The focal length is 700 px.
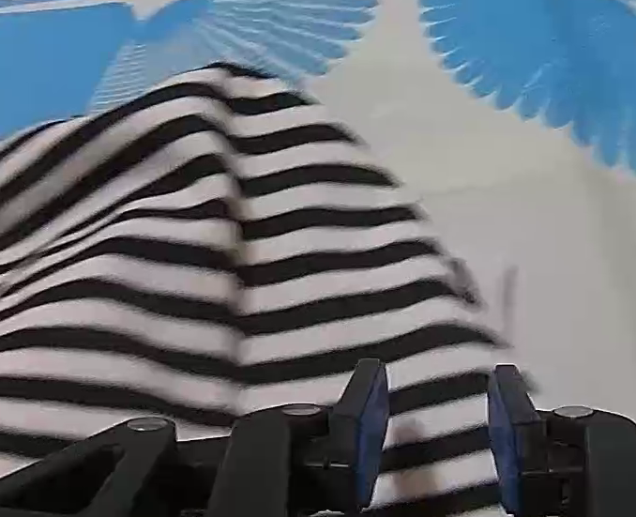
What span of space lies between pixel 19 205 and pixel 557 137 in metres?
0.248

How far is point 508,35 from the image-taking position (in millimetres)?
376

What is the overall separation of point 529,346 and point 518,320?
0.041ft

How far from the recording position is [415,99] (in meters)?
0.353

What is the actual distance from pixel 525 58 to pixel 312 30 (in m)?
0.125

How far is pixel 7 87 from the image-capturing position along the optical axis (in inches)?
16.05

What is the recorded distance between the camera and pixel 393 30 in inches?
15.33

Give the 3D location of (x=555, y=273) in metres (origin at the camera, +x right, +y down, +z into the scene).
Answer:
(0.100, 0.007, 0.285)

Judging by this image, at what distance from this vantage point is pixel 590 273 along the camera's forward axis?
11.13 inches

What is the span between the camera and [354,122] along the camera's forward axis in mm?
349

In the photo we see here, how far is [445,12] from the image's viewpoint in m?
0.394

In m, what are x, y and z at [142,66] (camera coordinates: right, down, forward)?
(-0.107, -0.112, 0.400)

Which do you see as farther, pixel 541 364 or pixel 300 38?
pixel 300 38

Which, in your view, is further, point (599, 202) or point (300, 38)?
point (300, 38)

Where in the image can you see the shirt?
(69,270)

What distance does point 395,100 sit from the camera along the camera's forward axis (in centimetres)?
35.5

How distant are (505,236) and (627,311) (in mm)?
62
